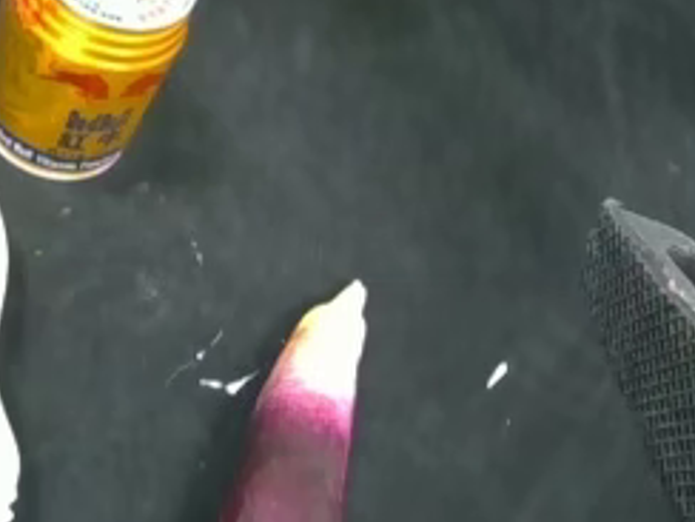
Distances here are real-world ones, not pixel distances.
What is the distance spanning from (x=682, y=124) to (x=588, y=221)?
12.7 cm

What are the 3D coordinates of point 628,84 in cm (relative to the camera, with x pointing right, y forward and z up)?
(15.9, 58.0, 10.3)

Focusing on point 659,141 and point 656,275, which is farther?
point 659,141

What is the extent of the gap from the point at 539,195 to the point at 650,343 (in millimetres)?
378

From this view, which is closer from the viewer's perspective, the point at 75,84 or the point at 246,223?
the point at 75,84

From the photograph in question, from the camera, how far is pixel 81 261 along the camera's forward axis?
0.34m

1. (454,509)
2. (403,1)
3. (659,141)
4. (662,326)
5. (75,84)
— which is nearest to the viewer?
(662,326)

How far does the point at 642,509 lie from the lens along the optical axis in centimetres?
42.5

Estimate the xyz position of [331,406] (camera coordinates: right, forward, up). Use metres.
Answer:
(-0.007, 0.323, -0.050)

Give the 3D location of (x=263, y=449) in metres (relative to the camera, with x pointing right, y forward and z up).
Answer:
(-0.029, 0.307, -0.063)

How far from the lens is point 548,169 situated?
504 millimetres

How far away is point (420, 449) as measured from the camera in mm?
377

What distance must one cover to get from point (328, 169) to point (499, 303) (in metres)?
0.10

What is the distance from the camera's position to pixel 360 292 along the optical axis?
38.7cm

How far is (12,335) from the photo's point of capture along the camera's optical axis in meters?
0.31

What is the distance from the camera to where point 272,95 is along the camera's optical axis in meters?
0.43

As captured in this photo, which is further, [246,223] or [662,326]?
[246,223]

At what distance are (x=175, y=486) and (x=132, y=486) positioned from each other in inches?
0.62

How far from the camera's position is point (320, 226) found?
0.41 metres

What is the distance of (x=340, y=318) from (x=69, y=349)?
10.5 cm

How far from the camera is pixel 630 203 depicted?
526 millimetres

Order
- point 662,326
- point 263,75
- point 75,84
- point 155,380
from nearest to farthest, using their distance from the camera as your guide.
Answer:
point 662,326, point 75,84, point 155,380, point 263,75

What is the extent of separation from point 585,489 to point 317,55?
23.1 cm
